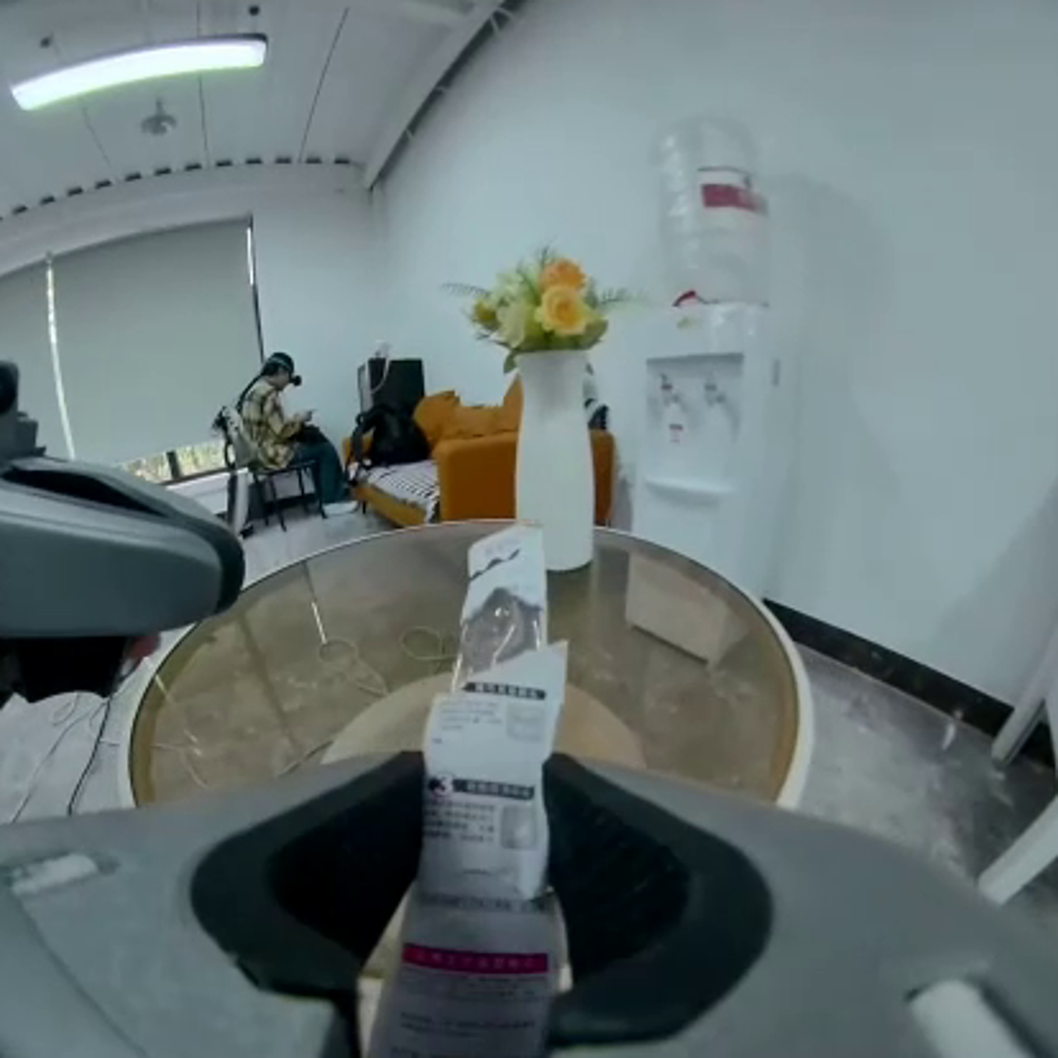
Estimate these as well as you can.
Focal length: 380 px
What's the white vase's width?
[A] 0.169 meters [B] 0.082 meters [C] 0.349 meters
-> [B] 0.082 meters
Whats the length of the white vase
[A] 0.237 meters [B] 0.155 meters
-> [A] 0.237 meters
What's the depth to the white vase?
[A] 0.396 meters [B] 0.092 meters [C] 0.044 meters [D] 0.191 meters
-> [A] 0.396 meters
